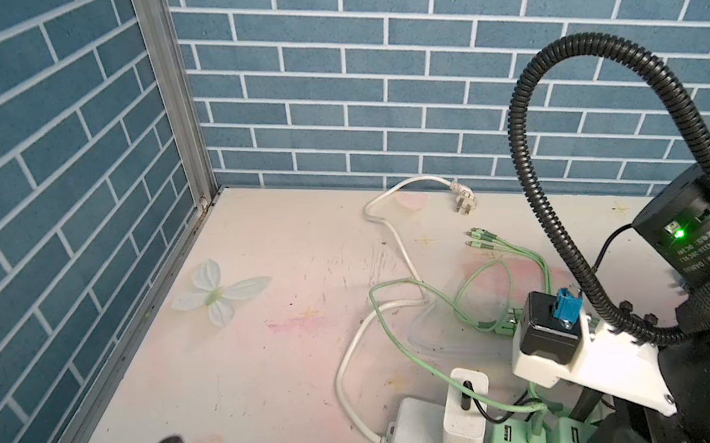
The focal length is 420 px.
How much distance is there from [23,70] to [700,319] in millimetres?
562

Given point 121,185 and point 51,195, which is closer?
point 51,195

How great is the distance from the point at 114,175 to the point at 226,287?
187 mm

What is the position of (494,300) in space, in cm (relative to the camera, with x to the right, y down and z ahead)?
(17.9, 9.4, 52.4)

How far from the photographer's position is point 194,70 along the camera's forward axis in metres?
0.662

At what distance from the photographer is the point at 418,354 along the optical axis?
0.475m

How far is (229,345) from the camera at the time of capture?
0.502 m

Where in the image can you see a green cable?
(536, 408)

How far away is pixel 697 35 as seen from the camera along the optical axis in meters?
0.543

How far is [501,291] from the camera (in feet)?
1.747

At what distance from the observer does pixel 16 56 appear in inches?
16.16

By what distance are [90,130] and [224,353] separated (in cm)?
28.1

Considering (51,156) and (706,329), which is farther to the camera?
(51,156)

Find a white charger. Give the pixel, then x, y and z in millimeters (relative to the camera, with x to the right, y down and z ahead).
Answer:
(465, 425), at (89, 149, 331)

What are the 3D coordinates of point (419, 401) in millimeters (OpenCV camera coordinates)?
(65, 164, 415)

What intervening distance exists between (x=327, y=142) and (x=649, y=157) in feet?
1.786

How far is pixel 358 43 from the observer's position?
61.0cm

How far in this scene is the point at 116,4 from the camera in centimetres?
54.3

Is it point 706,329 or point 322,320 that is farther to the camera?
point 322,320
